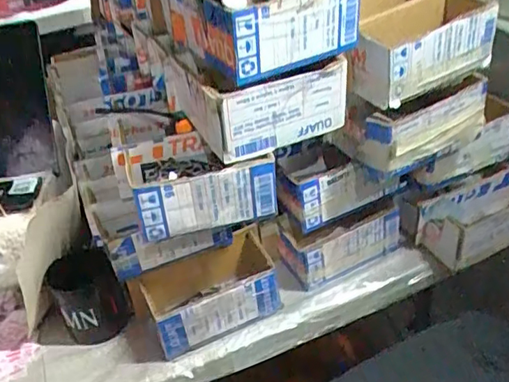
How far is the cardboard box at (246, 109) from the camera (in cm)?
60.1
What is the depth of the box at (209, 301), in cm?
68.2
